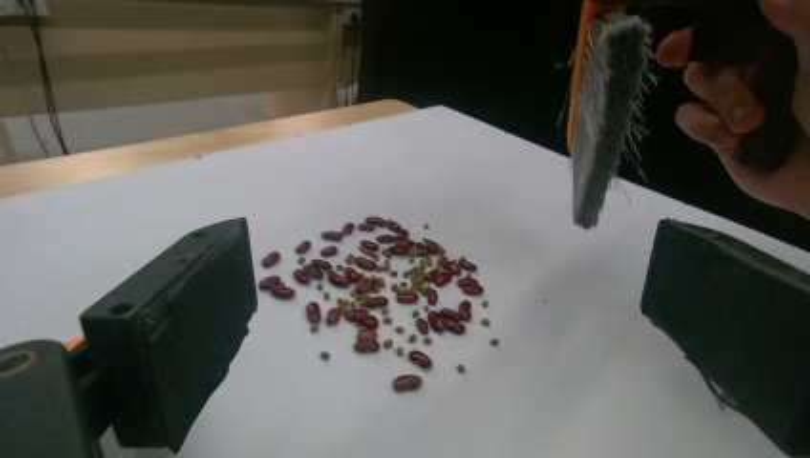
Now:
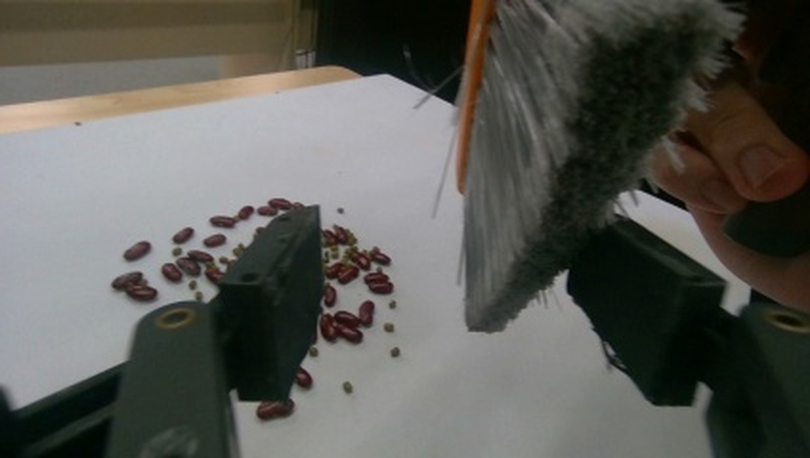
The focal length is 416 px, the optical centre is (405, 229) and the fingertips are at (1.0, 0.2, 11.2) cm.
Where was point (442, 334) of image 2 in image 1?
[533, 329]
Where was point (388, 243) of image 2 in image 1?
[472, 253]
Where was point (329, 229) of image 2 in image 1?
[420, 242]
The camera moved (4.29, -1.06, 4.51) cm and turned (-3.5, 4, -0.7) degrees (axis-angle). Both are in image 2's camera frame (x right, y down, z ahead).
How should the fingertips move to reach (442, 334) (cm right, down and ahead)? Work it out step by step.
Match in image 1: (533, 329)
Lens distortion: small
Without the rotation = (533, 329) rotated by (3.5, -4, 0.7) degrees = (499, 302)
Shift in x = 499 - 442 = 57 px
Pixels from centre = 499 - 405 = 94 px
Depth = (focal length × move right - pixels from centre × move ahead) / shift = (416 × 4.29 - 94 × 4.51) / 57 = (1784.64 - 423.94) / 57 = 1360.7 / 57 = 23.9 cm
Right of the camera = (x - centre x) × depth / focal length = (442 - 405) × 23.9 / 416 = 2.1 cm
Down from the camera = (y - centre y) × depth / focal length = (334 - 229) × 23.9 / 416 = 6.0 cm
Offset = (right, down, depth) - fingertips = (2.1, 6.0, 23.9) - (1.0, 0.2, 11.2) = (1.1, 5.8, 12.7) cm
Between the fingers? no
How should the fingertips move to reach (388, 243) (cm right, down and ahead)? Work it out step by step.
Match in image 1: (472, 253)
Lens distortion: small
Without the rotation = (472, 253) rotated by (3.5, -4, 0.7) degrees = (442, 228)
Shift in x = 442 - 388 = 54 px
Pixels from centre = 442 - 405 = 37 px
Depth = (focal length × move right - pixels from centre × move ahead) / shift = (416 × 4.29 - 37 × 4.51) / 54 = (1784.64 - 166.87) / 54 = 1617.77 / 54 = 30.0 cm
Right of the camera = (x - centre x) × depth / focal length = (388 - 405) × 30.0 / 416 = -1.2 cm
Down from the camera = (y - centre y) × depth / focal length = (243 - 229) × 30.0 / 416 = 1.0 cm
Offset = (right, down, depth) - fingertips = (-1.2, 1.0, 30.0) - (1.0, 0.2, 11.2) = (-2.2, 0.8, 18.8) cm
Between the fingers? no
